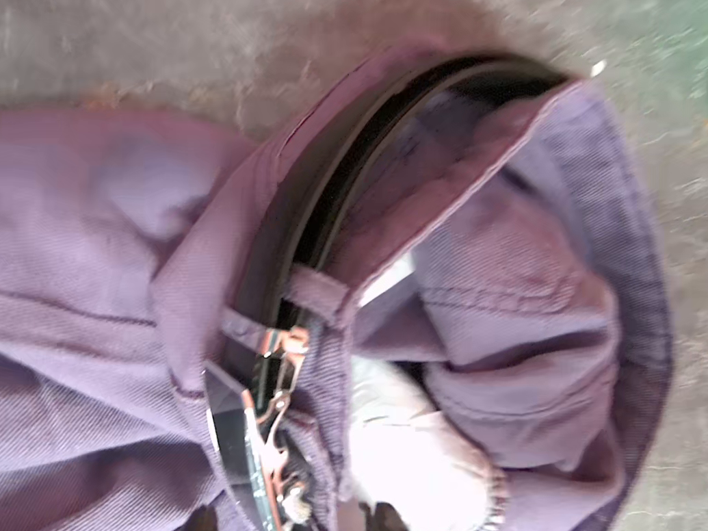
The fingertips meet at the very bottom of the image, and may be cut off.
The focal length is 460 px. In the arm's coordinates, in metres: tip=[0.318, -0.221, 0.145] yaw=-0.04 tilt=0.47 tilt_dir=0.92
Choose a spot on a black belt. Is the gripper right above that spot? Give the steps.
Black belt: at (254, 380)
Where the gripper would land: (241, 410)
Offset right in the image ~ 0.005 m
Offset up in the image ~ 0.009 m
Image right, in the arm's axes = (cos(yaw), sin(yaw)) = (cos(-0.04), sin(-0.04)) = (0.999, -0.040)
Image up, in the arm's axes = (-sin(yaw), cos(yaw)) = (0.040, 0.999)
Move = offset right * image right + offset up * image up = 0.005 * (0.999, -0.040) + 0.009 * (0.040, 0.999) = (0.005, 0.009) m
Goal = tip + move = (0.318, -0.221) + (0.005, 0.009) = (0.323, -0.212) m
Length of the move = sqrt(0.005**2 + 0.009**2) = 0.010 m
Lined up (within 0.02 m)? 0.010 < 0.02, so yes
